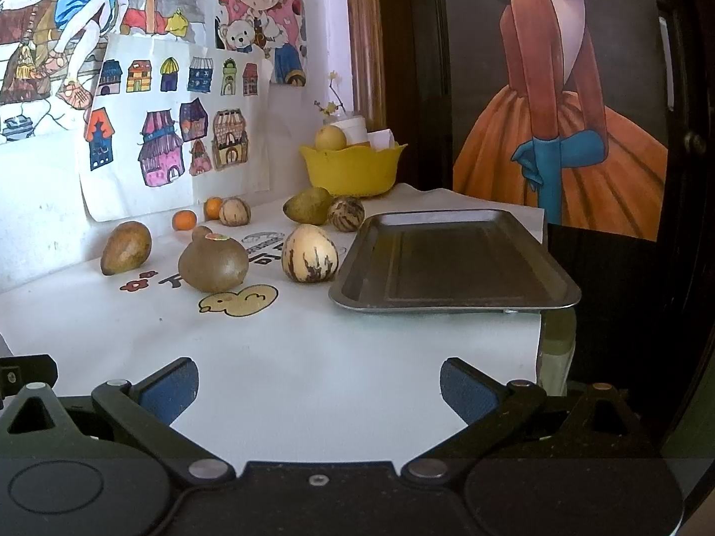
**Would the pale round fruit seen at (310, 258) make it through a 0.026 m-wide passage? Answer yes or no.**
No.

**How far is the pale round fruit seen at (310, 258) from where the picture was taken in metres? Digits only.**
0.331

**Range to the yellow bowl seen at (358, 170) in metres? Digits only.**
0.650

**distance the grey metal tray seen at (452, 261) and the yellow bowl seen at (358, 170)
I need it in metres. Digits only.**
0.330

